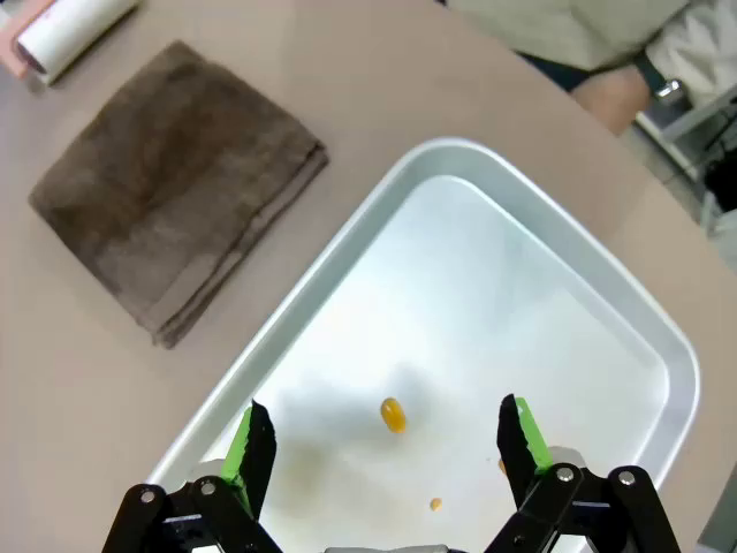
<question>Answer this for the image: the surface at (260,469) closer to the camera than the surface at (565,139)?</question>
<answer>yes</answer>
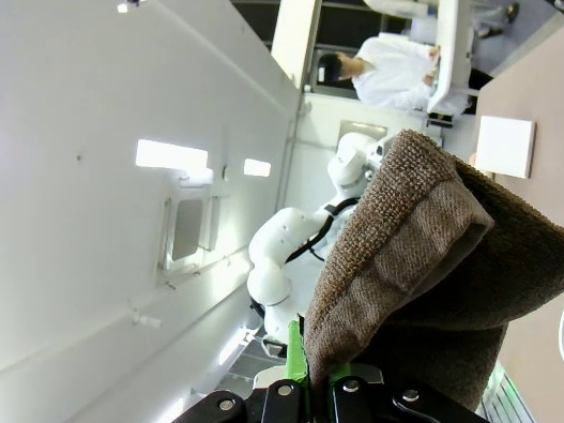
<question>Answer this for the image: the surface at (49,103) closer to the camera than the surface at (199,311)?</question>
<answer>yes</answer>
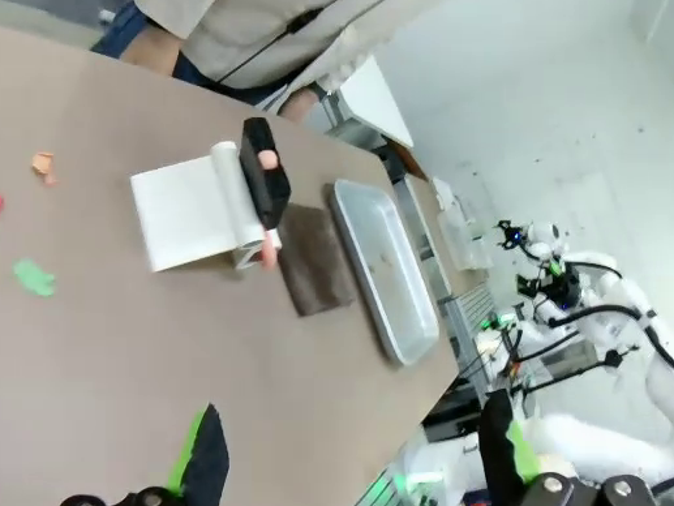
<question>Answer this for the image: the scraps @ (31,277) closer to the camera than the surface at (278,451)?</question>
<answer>yes</answer>
